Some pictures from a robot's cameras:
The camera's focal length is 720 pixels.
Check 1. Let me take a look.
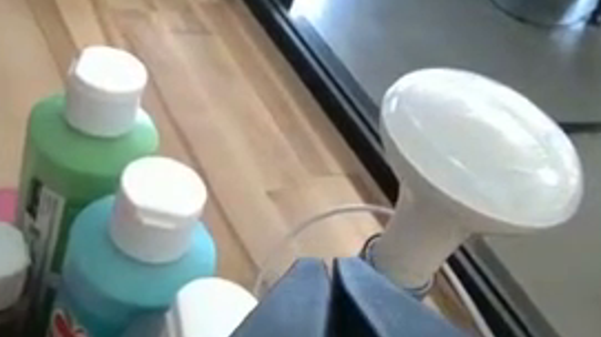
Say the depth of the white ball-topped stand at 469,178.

29.1 cm

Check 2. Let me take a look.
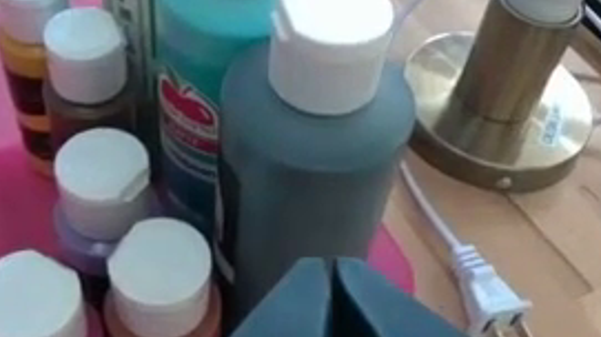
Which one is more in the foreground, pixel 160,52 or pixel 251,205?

Pixel 251,205

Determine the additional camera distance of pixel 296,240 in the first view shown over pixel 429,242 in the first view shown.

13.6 cm

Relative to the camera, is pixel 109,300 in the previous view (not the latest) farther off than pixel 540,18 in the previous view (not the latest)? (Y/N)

N

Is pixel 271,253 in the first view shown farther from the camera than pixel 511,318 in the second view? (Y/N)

Y

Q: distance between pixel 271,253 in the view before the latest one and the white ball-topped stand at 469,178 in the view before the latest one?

19.0 cm

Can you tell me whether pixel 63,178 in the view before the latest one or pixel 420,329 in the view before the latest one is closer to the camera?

Pixel 420,329 in the view before the latest one

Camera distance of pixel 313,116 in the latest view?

16.8 cm

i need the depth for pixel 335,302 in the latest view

9.1 cm

